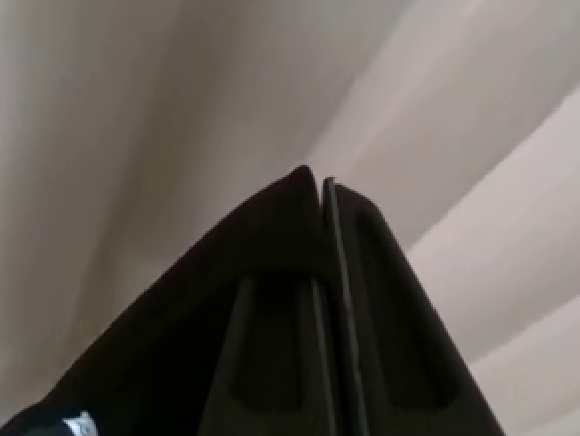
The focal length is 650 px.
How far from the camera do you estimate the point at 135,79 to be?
56.2cm

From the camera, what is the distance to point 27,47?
1.505 ft

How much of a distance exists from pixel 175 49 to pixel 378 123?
6.84 inches

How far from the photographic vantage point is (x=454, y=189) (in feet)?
1.89

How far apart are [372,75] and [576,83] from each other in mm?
145

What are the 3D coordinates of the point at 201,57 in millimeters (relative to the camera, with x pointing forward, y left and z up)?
(521, 69, 126)

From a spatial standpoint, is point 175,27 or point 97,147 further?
point 97,147

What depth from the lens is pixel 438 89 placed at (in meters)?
0.51

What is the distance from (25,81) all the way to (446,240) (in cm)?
39.5

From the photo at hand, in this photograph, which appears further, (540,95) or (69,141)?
(69,141)

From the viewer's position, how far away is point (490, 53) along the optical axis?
0.47 m

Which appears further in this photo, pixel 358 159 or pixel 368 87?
pixel 358 159

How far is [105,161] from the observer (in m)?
0.65

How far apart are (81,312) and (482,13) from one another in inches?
26.83

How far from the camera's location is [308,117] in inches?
19.34

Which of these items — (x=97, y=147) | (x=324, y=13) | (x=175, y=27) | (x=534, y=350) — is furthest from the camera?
(x=534, y=350)

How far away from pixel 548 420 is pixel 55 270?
2.304 feet

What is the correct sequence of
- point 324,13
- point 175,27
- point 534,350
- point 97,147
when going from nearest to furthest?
1. point 324,13
2. point 175,27
3. point 97,147
4. point 534,350

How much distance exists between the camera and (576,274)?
2.168 ft

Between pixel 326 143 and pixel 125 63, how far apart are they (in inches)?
7.11

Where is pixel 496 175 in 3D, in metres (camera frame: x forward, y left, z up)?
(0.552, -0.171, 0.035)

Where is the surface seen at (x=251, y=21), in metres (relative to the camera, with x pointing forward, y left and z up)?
(0.473, 0.027, 0.140)

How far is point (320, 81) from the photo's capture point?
1.532 ft
